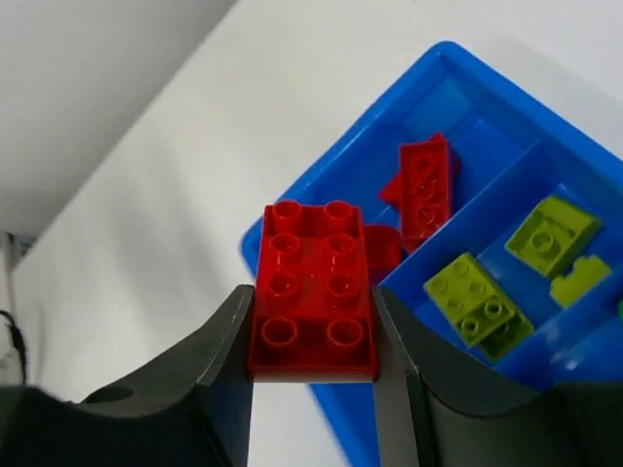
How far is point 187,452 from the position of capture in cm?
6.6

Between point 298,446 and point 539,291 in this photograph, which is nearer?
point 539,291

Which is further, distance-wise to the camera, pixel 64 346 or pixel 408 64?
pixel 64 346

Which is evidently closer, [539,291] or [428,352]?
[428,352]

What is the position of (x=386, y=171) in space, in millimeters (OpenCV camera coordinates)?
(55, -46, 373)

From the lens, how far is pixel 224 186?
53.6 centimetres

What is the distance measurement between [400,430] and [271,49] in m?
0.544

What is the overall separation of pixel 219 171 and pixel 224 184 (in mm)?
21

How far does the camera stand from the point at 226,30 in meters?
0.647

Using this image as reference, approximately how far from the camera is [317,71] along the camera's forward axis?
1.687ft

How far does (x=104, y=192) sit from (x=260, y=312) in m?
0.612

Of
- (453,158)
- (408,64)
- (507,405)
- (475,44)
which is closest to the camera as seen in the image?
(507,405)

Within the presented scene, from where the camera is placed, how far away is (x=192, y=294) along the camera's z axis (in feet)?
1.654

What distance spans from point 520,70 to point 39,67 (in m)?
0.611

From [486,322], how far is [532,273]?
5.6 cm

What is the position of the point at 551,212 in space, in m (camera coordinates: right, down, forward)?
(0.144, -0.012, 0.301)

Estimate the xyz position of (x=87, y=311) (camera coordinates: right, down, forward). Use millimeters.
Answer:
(-262, 91, 600)

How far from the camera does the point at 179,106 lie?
25.46 inches

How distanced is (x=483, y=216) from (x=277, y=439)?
22.6cm

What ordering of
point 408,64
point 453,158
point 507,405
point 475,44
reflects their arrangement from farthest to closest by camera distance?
point 408,64, point 475,44, point 453,158, point 507,405

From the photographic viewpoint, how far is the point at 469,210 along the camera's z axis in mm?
300

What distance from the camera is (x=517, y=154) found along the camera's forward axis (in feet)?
1.143

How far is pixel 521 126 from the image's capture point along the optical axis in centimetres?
29.4
